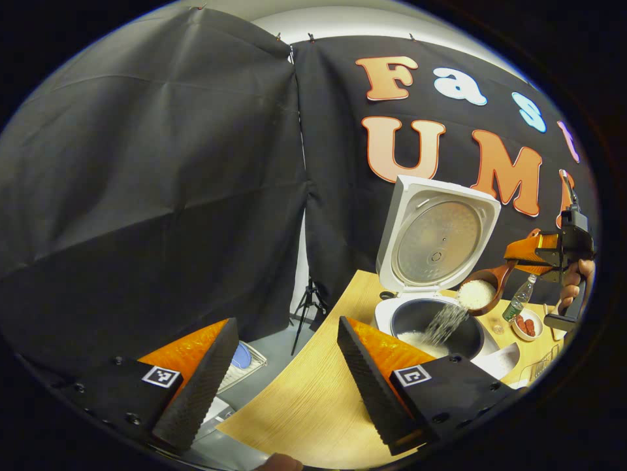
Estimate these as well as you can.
What depth does the camera see the spot at pixel (305, 271) at?
47 in
How far off is the spot at pixel (155, 178) from whoever took this picture?
13 in
Give the depth of the spot at pixel (225, 229) relative to the camera.
23 in
